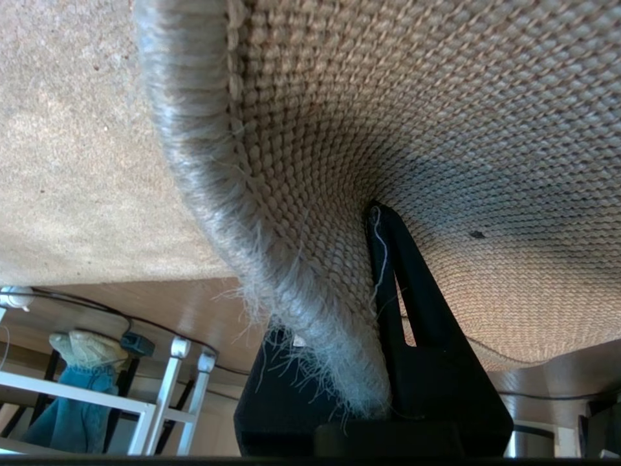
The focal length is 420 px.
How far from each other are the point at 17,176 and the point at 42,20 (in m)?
0.205

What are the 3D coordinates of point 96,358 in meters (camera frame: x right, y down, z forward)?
(-0.583, 0.342, 1.133)

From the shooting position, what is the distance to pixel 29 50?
0.739 feet

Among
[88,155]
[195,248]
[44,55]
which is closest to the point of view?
[44,55]

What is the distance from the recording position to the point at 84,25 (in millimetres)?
205

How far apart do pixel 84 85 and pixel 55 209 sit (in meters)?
0.219

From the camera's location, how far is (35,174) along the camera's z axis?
354 mm

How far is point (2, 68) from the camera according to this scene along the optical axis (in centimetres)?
24.2

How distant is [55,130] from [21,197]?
15.5 cm

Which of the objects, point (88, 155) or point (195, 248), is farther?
point (195, 248)

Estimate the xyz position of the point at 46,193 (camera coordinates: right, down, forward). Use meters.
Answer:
(-0.244, -0.036, 0.388)

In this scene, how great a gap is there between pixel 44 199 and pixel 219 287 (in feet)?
0.911

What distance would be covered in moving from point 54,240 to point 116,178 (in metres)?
0.221

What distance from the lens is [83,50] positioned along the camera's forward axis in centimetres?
21.9

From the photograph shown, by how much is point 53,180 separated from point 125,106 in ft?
0.500

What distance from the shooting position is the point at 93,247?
1.645 ft

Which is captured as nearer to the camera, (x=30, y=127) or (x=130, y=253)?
(x=30, y=127)

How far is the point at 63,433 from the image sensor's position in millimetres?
1094

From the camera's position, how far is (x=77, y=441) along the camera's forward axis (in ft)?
3.640

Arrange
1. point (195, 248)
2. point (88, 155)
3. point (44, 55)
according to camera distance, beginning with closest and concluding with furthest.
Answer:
point (44, 55) → point (88, 155) → point (195, 248)

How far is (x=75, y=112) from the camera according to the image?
26.9 cm

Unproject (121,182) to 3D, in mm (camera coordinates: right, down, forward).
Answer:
(-155, -42, 346)

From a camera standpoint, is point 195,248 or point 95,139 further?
point 195,248
